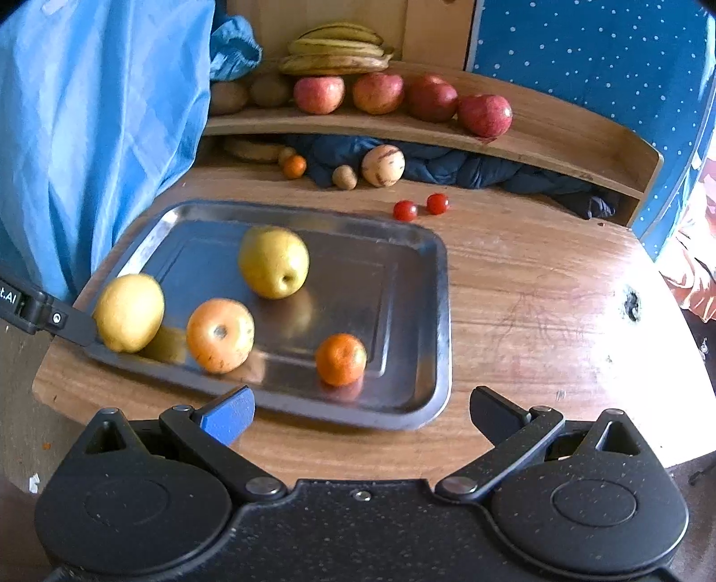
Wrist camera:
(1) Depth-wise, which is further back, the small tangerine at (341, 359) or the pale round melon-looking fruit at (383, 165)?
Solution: pale round melon-looking fruit
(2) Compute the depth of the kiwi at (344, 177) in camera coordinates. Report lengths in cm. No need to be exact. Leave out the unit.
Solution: 36
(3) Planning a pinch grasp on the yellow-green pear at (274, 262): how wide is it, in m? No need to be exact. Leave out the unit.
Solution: 0.05
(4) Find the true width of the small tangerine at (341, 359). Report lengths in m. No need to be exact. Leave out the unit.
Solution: 0.03
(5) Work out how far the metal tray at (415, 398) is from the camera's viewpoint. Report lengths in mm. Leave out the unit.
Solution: 214
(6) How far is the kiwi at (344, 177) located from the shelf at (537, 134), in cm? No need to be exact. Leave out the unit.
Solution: 30
